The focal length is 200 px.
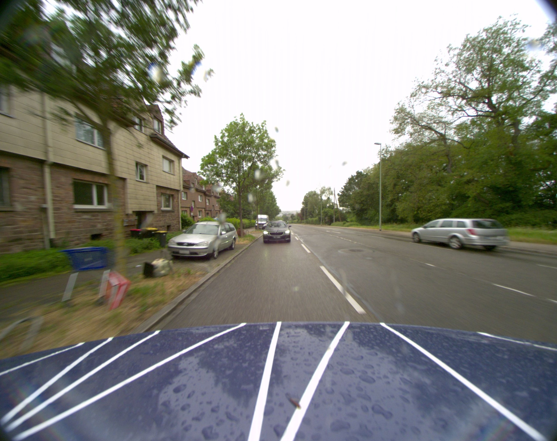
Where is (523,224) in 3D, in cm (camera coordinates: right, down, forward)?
(2367, 39, 1926)

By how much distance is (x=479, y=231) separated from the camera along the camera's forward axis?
836cm

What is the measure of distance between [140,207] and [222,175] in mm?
6242

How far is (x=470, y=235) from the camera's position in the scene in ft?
28.2

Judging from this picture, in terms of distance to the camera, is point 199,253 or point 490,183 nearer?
point 199,253

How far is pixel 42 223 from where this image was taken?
7.01 metres

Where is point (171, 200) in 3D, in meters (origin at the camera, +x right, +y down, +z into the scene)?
(-8.36, -1.57, 15.77)

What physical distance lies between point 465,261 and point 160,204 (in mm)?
16740

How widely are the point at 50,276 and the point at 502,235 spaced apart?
50.6ft

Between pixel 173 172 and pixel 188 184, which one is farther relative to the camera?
pixel 188 184

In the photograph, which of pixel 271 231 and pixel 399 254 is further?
pixel 271 231

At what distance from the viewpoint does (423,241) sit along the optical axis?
11437 mm

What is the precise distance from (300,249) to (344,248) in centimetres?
238

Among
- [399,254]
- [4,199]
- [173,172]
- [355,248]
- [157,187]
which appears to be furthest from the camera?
[173,172]

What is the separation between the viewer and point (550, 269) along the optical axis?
244 inches

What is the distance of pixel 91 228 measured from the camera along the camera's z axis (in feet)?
29.0

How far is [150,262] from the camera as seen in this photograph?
7.83m

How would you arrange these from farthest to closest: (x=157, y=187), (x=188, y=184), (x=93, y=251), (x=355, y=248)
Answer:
(x=188, y=184) > (x=157, y=187) > (x=355, y=248) > (x=93, y=251)

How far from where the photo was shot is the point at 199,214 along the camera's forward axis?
111ft

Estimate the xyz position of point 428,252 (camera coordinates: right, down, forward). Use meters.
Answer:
(7.10, 1.52, 9.45)

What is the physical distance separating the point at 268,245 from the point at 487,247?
10.3 m

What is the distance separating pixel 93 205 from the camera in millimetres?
10752

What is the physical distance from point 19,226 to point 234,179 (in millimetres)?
9491
